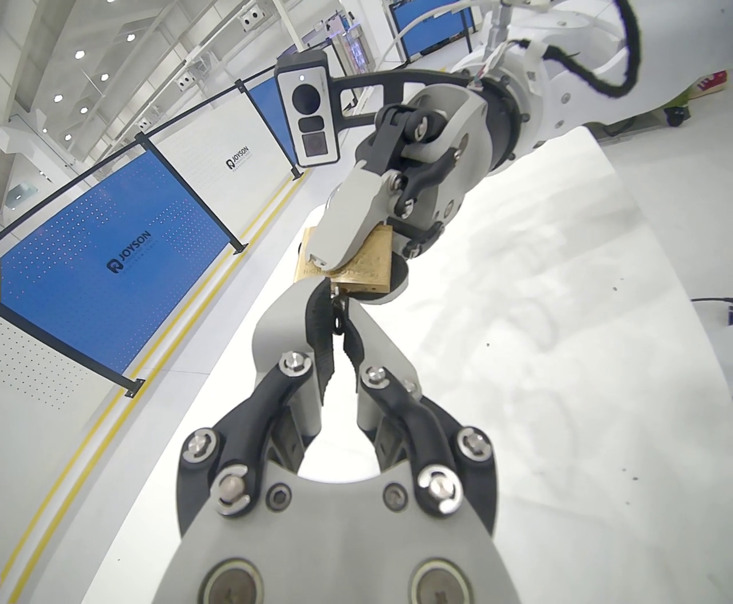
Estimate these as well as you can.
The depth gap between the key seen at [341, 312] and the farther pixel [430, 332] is 8 inches.
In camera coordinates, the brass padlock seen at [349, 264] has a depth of 5 inches.
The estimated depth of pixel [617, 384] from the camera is 8 inches.
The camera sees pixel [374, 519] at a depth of 2 inches.
